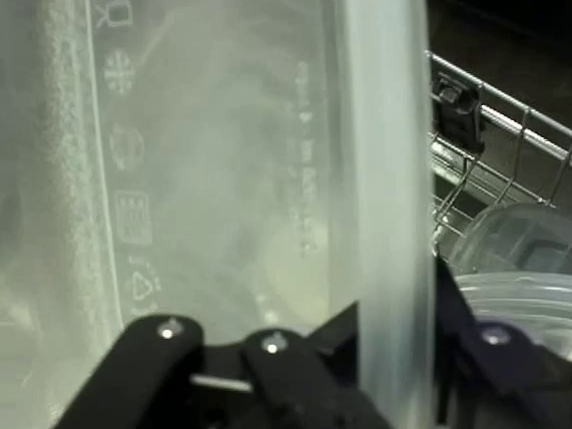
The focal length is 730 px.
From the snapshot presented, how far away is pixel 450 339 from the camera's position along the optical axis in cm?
13.4

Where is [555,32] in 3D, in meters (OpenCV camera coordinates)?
(0.457, -0.308, 1.270)

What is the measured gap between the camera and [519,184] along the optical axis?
2.138 ft

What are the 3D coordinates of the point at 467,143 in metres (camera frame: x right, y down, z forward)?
(0.161, -0.062, 0.657)

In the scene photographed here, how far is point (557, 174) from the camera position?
61.9cm

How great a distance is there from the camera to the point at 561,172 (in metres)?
0.614

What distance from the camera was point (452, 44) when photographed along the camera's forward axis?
4.266 ft

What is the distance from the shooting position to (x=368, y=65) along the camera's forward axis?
0.128 metres

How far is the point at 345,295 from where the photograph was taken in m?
0.222

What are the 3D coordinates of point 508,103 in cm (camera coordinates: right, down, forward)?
(18.0, -8.9, 60.3)

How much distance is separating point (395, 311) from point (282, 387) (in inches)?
1.14

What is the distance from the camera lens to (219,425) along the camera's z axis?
0.102 metres

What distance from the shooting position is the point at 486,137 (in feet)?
2.116
